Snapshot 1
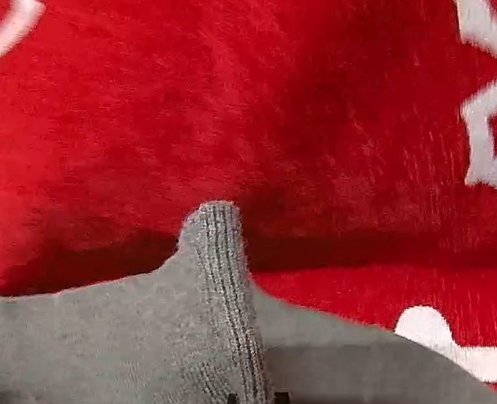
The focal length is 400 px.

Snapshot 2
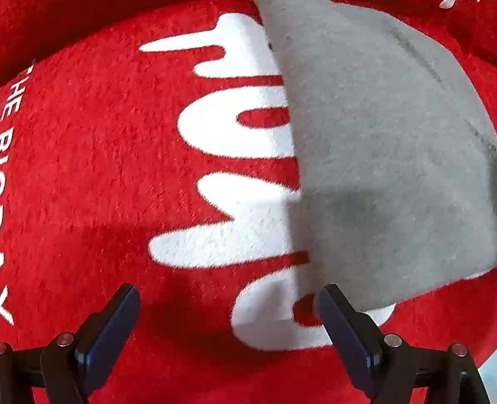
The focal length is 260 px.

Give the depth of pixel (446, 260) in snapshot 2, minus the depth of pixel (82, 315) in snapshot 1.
-3.9 cm
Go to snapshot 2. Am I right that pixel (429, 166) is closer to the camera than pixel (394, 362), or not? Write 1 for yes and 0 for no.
0
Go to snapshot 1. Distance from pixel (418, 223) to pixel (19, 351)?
roughly 22.2 cm
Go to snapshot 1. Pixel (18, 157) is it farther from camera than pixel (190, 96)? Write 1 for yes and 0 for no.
1
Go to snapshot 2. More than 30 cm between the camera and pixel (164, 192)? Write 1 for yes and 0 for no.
0
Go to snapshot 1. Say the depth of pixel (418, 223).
roughly 19.8 cm
